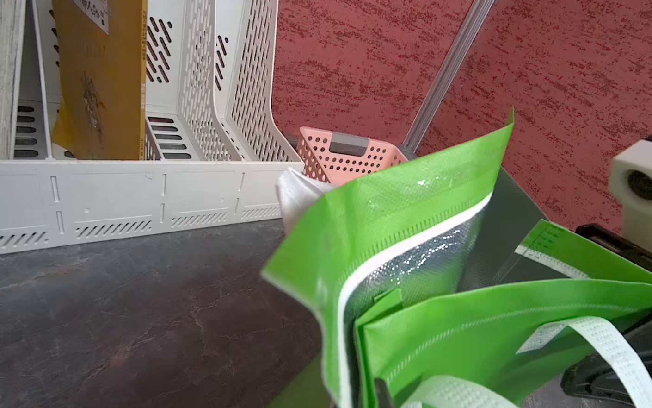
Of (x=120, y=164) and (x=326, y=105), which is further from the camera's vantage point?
(x=326, y=105)

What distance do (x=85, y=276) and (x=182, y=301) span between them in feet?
0.277

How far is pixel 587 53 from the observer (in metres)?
0.590

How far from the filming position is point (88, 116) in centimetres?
36.3

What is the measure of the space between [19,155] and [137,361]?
277 mm

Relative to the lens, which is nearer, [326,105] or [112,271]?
[112,271]

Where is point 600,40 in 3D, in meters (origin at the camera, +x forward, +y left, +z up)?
(0.571, -0.550, 0.306)

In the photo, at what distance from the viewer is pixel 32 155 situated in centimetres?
39.7

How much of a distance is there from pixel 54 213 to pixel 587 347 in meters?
0.406

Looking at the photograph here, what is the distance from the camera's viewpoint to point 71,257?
0.322 m

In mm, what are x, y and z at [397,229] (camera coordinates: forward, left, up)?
(110, -26, -9)

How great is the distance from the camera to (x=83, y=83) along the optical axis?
348 millimetres

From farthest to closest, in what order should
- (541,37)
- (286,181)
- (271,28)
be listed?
(541,37) → (271,28) → (286,181)

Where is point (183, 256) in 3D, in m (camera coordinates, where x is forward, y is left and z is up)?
(0.363, 0.154, -0.055)

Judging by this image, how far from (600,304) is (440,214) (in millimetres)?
98

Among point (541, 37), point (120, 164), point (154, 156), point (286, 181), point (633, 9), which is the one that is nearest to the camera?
point (286, 181)

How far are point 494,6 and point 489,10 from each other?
0.54 inches

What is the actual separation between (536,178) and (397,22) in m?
0.460

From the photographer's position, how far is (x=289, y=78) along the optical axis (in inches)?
25.06

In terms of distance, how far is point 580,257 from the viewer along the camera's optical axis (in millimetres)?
165

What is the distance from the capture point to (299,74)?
0.641 m

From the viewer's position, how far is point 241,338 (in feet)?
1.021

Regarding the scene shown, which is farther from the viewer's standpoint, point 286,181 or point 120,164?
point 120,164
